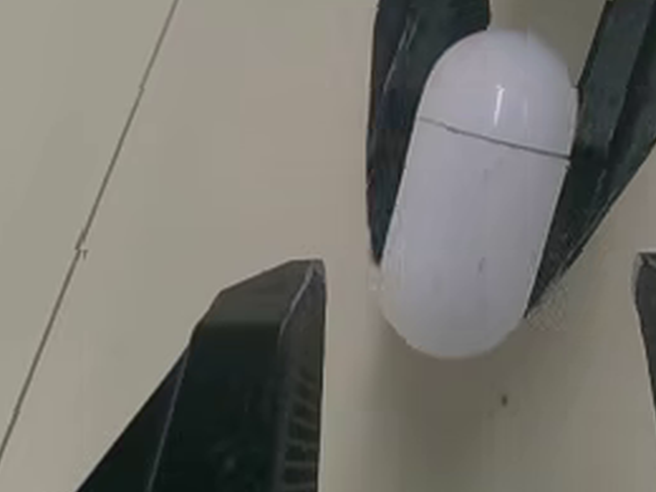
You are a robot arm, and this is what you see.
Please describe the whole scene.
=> A white, capsule-shaped object with a thin seam sits between two dark gripper fingers near the top of the view. More dark finger-like parts reach in from the bottom left and the right edge. Behind them is a plain beige surface with a thin dark line running across its left side.
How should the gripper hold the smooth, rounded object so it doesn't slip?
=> Gently but firmly, by its sides
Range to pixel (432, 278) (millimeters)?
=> The camera is 128 millimetres from pixel (432, 278).
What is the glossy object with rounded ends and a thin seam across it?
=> A white capsule-shaped container
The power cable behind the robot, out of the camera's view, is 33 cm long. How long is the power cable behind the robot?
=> 33 cm
